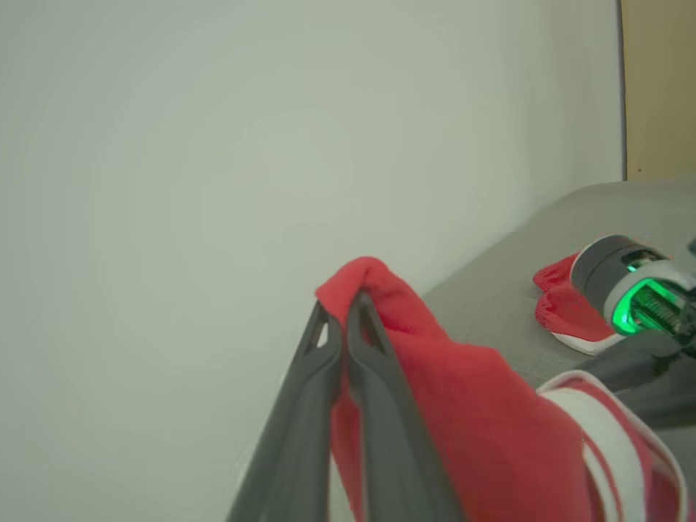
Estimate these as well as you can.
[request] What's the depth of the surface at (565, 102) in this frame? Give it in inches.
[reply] Depth: 48.1 in.
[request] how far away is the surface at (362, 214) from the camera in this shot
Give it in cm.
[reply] About 72.1 cm.
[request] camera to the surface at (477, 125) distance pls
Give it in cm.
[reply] I'd estimate 92.2 cm.
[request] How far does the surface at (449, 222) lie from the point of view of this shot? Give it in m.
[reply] About 0.904 m from the camera.
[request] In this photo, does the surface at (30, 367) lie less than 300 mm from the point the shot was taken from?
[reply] No
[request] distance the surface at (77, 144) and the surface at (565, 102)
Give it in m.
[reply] Approximately 1.419 m.
